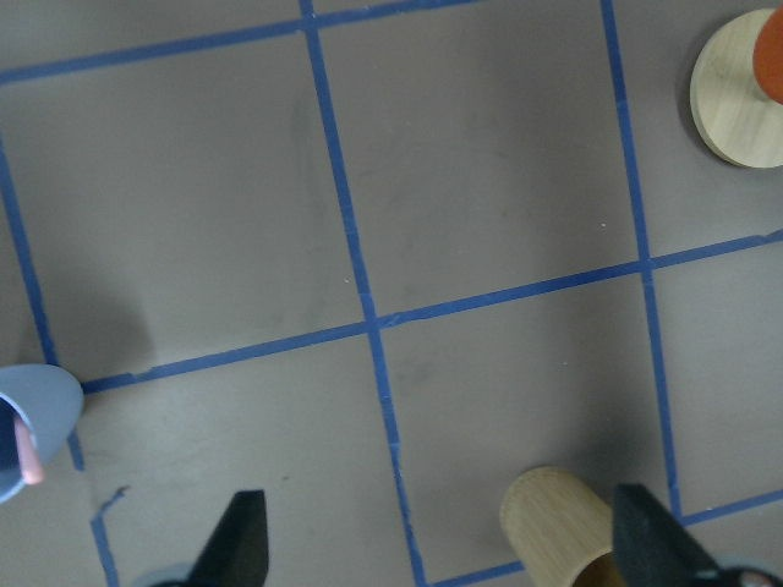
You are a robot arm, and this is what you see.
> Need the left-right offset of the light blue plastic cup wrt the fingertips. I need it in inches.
Left: 9.6 inches.
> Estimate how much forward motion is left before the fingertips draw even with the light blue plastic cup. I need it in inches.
Roughly 8.3 inches.
